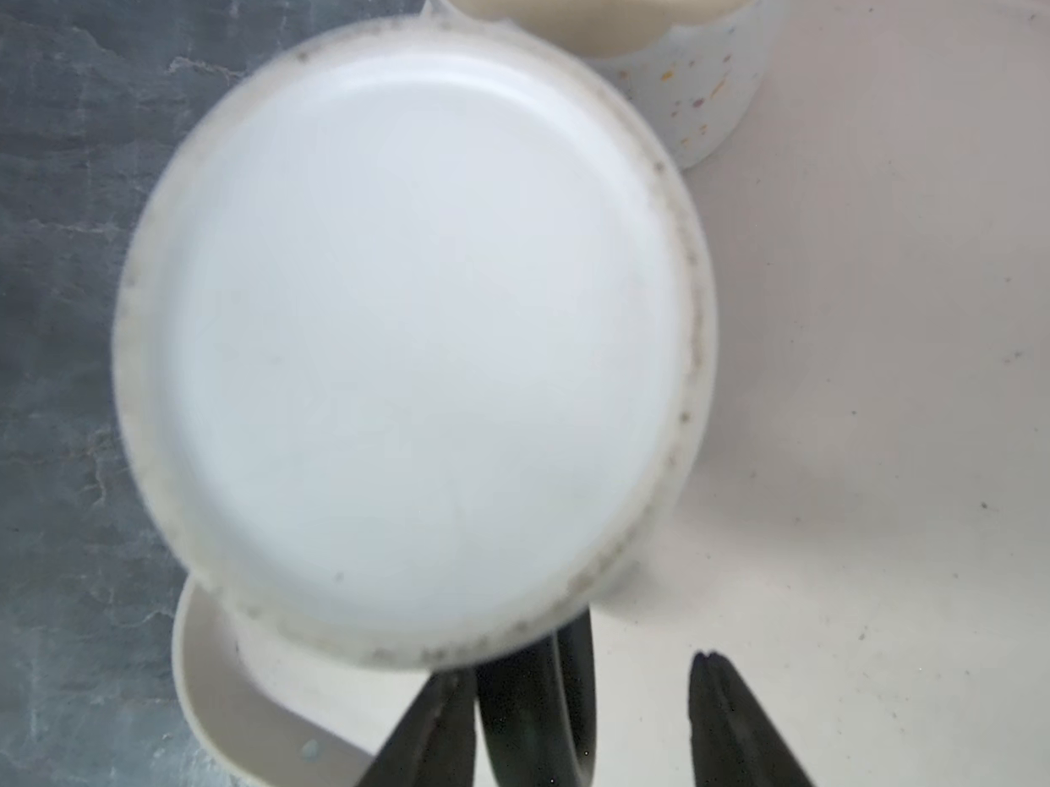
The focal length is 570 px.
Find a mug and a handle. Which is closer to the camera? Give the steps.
Mug: at (412, 336), depth ≈ 6.5 cm
Handle: at (530, 710), depth ≈ 8.7 cm
Comparison: 6.5 < 8.7
Closer to the camera: mug
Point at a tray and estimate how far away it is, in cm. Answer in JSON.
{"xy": [1032, 544], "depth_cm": 14.7}
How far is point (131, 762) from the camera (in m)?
0.165
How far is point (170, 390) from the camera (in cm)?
6.4
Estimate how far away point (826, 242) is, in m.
0.159
